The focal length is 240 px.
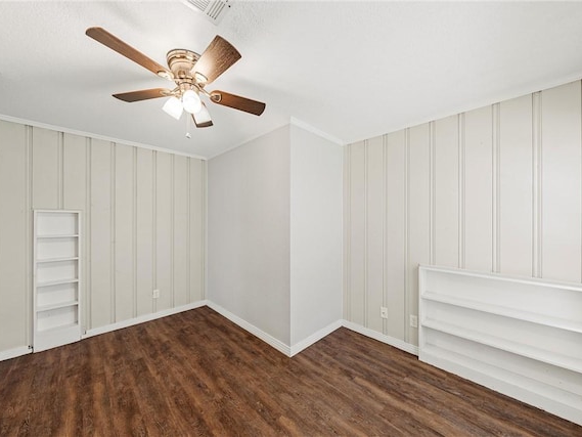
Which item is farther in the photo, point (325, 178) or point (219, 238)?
point (219, 238)

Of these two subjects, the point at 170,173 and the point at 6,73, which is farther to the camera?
the point at 170,173

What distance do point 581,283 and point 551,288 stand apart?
0.51 feet

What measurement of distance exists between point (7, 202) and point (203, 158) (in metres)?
2.26

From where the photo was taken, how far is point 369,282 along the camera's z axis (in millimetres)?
2970

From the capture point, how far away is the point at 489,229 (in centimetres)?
216

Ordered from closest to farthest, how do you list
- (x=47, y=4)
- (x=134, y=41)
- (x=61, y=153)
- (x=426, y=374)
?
1. (x=47, y=4)
2. (x=134, y=41)
3. (x=426, y=374)
4. (x=61, y=153)

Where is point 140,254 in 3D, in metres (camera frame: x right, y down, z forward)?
(-2.12, 0.50, 3.36)

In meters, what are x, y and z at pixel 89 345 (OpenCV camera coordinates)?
(-2.28, 1.43, 2.69)

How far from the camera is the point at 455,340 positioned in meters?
2.33

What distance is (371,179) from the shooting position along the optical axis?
9.71 ft

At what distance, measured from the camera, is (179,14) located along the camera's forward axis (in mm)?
1245

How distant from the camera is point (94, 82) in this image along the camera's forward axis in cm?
185

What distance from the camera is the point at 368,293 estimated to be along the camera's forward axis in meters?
2.98

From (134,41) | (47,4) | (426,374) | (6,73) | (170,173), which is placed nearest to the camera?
(47,4)

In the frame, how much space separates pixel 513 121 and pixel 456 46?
105cm

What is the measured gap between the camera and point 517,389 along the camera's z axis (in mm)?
1929

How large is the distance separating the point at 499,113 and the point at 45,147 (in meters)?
4.61

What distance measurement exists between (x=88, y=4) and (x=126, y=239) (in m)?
2.75

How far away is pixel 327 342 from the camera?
2.80 m

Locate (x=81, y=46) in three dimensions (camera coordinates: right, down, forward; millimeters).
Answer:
(-1291, -1057, 1468)

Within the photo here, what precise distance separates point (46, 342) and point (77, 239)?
1.13 metres
